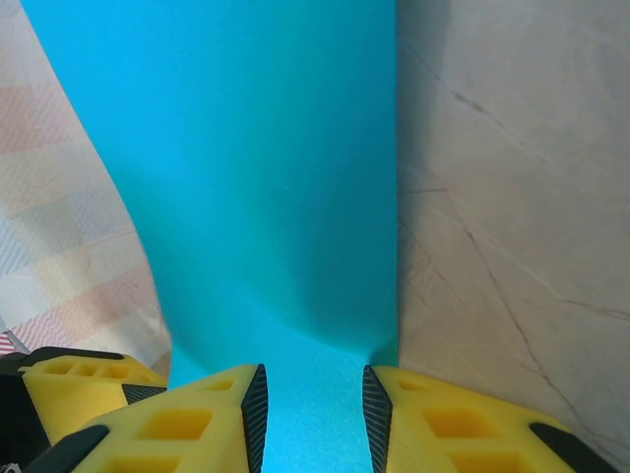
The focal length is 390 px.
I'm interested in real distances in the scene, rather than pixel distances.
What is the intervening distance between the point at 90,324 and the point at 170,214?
0.558 feet

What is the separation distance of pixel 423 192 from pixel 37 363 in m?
0.185

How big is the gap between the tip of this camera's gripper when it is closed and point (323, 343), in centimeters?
1.0

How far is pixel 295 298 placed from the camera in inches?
3.77

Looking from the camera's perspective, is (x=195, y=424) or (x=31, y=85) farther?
(x=31, y=85)

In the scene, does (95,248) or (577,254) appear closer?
(577,254)

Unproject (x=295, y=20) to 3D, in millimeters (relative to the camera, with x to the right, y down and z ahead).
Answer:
(-2, -36, 64)

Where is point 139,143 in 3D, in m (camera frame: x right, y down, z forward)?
(-0.050, -0.028, 0.113)

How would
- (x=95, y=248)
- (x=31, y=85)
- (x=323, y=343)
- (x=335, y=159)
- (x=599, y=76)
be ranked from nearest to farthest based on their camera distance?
(x=599, y=76)
(x=335, y=159)
(x=323, y=343)
(x=31, y=85)
(x=95, y=248)

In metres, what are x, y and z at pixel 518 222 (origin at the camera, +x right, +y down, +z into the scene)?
(0.031, -0.002, 0.057)

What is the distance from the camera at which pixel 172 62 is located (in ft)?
0.291

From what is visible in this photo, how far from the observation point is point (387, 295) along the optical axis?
7.8 cm

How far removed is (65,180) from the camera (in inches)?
6.57

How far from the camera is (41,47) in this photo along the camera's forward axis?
129 millimetres

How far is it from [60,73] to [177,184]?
0.062 m

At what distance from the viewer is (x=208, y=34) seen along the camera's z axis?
0.078 m

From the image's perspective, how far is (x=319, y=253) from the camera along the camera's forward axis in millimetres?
84

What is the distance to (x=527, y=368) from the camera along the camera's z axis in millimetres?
66

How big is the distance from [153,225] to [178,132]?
0.140 ft

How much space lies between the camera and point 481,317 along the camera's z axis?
0.221 feet

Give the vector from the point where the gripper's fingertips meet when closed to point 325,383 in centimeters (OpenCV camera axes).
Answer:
(0.3, 0.4, 1.0)

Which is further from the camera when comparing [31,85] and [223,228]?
[31,85]

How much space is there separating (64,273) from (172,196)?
0.165 m

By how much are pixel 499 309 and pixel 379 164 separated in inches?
1.25

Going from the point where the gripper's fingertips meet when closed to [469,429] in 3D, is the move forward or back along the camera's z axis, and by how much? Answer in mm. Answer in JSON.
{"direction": "back", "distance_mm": 24}

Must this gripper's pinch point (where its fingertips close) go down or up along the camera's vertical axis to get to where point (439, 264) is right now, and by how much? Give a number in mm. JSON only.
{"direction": "up", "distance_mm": 30}

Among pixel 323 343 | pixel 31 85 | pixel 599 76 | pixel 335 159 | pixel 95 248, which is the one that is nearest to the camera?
pixel 599 76
